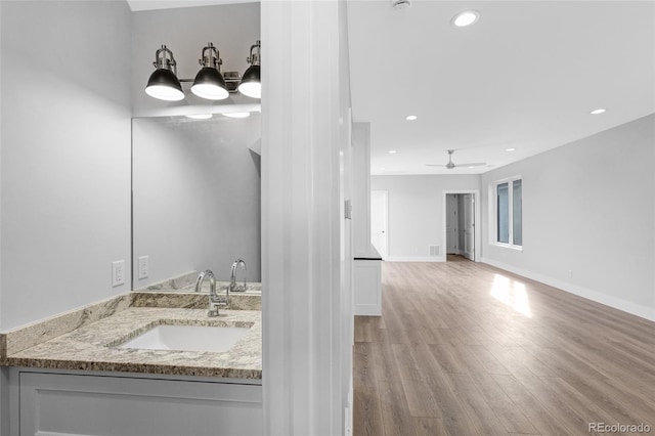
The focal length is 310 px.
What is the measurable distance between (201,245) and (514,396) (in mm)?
2257

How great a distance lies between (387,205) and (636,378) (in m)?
6.57

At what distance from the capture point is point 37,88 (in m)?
1.15

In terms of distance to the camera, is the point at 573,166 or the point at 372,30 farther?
the point at 573,166

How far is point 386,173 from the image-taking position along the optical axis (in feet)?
27.4

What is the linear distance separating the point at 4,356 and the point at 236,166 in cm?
110

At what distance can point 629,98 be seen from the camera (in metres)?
3.15

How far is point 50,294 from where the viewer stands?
1202mm

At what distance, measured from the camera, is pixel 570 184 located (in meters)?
4.98

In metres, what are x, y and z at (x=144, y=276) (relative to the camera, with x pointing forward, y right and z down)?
(1.65, -0.96, 0.31)

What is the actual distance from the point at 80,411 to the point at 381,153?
542cm

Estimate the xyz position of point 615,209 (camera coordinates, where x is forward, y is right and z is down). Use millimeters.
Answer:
(4137, 3797, -115)

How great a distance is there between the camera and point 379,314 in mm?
3889

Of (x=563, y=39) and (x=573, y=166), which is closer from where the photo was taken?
(x=563, y=39)

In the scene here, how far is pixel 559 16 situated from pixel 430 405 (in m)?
2.50

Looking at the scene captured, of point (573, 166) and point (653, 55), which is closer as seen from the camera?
point (653, 55)

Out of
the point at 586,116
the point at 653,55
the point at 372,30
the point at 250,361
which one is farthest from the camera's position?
the point at 586,116

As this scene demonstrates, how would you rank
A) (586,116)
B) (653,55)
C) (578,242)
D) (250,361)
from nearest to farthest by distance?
(250,361)
(653,55)
(586,116)
(578,242)

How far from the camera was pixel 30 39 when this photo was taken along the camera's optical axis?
112 centimetres

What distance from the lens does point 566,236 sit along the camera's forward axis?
509 centimetres

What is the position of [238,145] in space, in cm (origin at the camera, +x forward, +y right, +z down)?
(162, -46, -37)

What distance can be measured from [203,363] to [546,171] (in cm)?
646

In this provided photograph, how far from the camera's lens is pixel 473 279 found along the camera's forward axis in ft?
19.9
